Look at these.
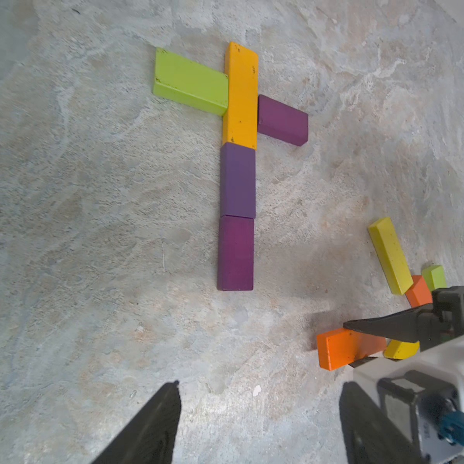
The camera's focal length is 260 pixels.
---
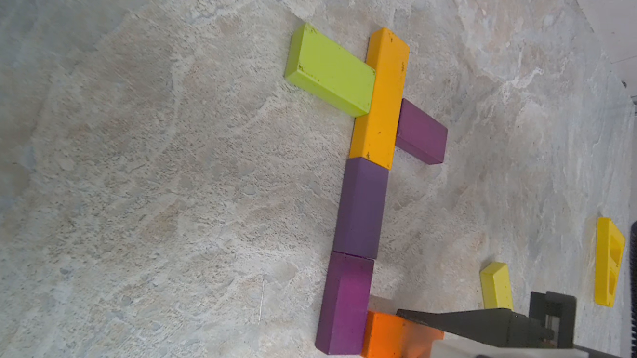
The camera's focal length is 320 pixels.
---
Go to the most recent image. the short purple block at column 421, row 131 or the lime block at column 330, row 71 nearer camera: The lime block
